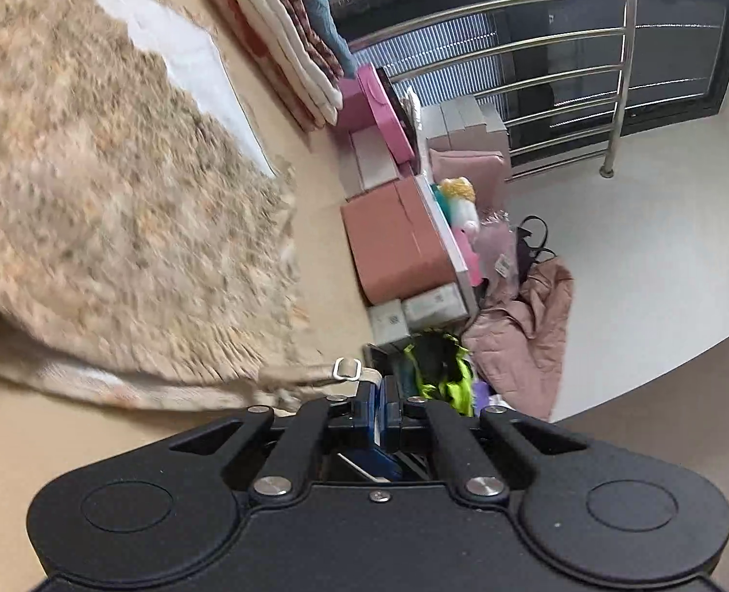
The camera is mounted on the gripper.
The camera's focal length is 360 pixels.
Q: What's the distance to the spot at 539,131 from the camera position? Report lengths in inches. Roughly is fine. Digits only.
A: 39
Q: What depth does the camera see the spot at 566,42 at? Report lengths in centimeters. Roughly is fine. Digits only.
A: 69
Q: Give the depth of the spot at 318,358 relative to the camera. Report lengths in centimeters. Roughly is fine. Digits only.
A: 31
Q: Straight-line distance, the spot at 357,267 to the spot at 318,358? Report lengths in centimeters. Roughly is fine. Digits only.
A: 24
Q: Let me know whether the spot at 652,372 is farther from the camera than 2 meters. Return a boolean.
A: False
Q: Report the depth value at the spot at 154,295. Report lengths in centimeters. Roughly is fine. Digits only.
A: 16
